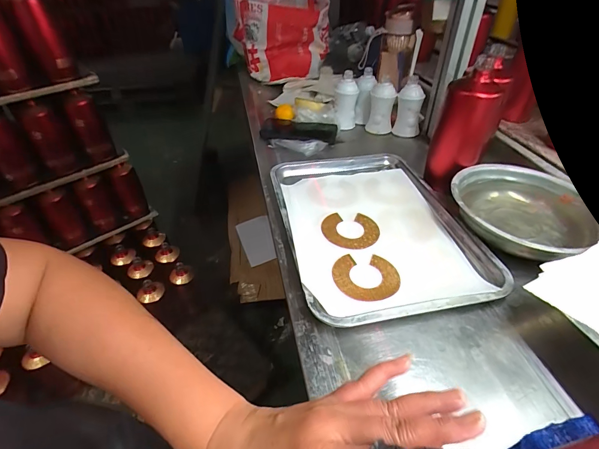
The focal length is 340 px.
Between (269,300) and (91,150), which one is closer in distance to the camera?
(91,150)

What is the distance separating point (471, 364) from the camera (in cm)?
34.5

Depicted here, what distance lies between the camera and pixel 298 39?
97.9 cm

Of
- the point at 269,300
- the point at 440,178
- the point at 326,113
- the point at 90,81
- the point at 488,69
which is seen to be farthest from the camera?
the point at 269,300

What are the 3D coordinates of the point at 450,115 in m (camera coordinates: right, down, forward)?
(0.240, -0.173, 0.537)

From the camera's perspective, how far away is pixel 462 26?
1.989ft

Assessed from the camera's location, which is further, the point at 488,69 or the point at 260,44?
the point at 260,44

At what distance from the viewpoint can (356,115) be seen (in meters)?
0.78

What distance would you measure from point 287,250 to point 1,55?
86.7 cm

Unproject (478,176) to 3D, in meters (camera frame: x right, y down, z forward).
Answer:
(0.288, -0.078, 0.542)

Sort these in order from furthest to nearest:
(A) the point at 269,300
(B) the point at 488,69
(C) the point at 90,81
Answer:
(A) the point at 269,300
(C) the point at 90,81
(B) the point at 488,69

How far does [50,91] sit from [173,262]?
0.57 m

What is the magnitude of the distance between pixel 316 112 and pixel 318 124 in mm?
34

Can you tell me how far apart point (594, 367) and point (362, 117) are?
2.000 feet

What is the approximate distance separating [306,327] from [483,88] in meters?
0.43

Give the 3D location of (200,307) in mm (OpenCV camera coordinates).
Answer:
(-337, 285, 1149)

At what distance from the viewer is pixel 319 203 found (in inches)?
21.80

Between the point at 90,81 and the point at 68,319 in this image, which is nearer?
the point at 68,319

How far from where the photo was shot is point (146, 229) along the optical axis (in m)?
1.16

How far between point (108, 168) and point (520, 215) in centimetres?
108.3

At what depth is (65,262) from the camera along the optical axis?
0.29 meters

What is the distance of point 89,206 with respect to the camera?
3.473 ft

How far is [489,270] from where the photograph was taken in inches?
17.04
